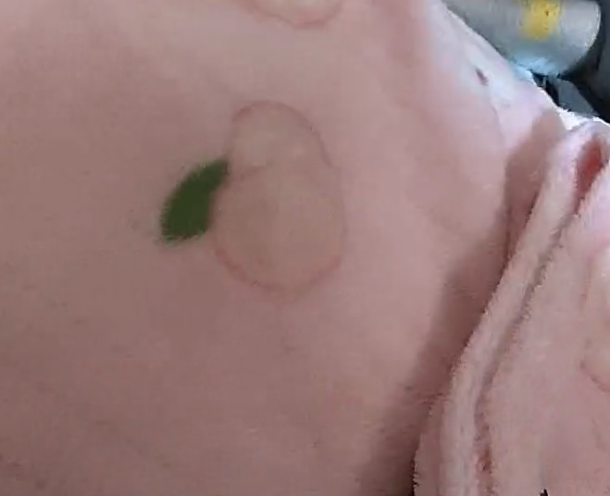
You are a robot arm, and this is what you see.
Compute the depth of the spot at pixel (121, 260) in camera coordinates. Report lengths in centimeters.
9.7

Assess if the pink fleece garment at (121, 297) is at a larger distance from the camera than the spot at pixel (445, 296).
no

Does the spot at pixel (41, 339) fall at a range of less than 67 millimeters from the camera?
no

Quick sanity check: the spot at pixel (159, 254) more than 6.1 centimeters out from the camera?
yes

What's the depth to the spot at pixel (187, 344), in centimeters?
9.7

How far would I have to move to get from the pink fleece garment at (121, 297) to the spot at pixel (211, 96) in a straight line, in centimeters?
4.4

